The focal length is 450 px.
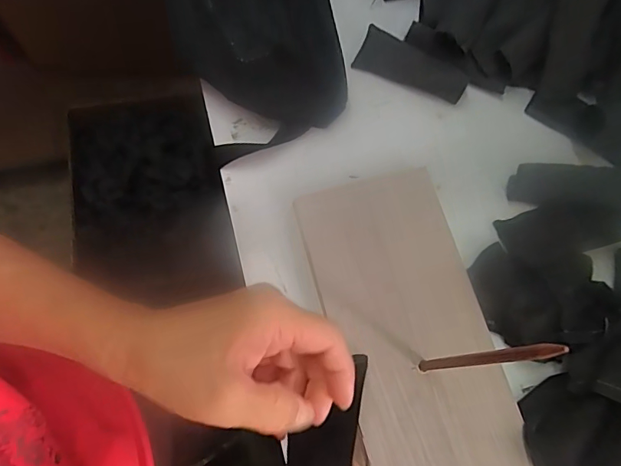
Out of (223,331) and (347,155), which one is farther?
(347,155)

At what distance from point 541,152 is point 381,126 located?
147mm

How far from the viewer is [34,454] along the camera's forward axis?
250 millimetres

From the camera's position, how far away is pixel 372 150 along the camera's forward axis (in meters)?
0.418

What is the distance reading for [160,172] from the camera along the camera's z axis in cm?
82.7

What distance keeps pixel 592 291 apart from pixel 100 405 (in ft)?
1.236

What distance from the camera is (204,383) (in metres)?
0.195

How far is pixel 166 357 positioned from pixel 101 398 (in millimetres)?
139

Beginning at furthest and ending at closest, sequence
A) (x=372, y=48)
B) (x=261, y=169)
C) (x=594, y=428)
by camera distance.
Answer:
1. (x=372, y=48)
2. (x=261, y=169)
3. (x=594, y=428)

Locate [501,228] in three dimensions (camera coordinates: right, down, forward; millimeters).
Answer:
(165, -3, 397)

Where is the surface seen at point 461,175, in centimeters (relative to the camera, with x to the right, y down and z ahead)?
(13.7, -5.2, 41.8)

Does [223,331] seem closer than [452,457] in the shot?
Yes

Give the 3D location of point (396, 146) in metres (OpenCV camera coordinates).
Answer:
(0.079, -0.079, 0.421)

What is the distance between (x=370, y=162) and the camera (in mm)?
411

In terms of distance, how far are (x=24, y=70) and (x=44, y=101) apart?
0.281ft

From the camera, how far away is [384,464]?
0.318 meters

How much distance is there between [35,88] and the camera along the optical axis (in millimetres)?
1087

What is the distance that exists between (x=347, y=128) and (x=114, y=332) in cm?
28.4

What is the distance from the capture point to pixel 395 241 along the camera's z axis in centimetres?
38.3

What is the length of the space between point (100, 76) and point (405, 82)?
0.941 meters

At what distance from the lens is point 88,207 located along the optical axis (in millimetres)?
843

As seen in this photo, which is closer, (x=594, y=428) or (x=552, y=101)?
(x=594, y=428)

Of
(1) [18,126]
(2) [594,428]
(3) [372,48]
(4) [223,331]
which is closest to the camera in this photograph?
(4) [223,331]
